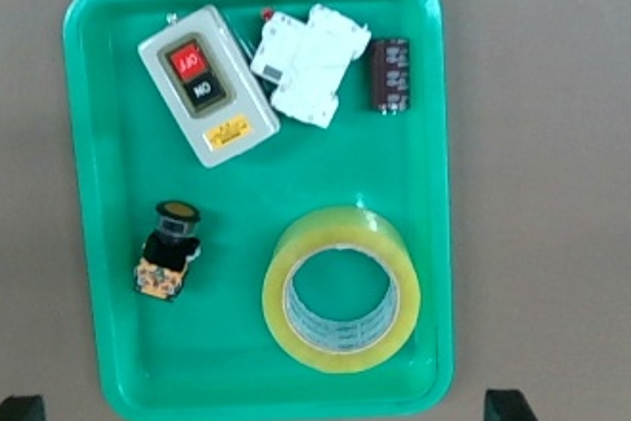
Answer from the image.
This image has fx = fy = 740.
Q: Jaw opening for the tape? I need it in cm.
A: 10.8 cm
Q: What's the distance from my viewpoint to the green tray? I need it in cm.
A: 58.1 cm
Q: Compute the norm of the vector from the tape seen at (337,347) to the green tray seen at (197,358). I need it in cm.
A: 12.1 cm
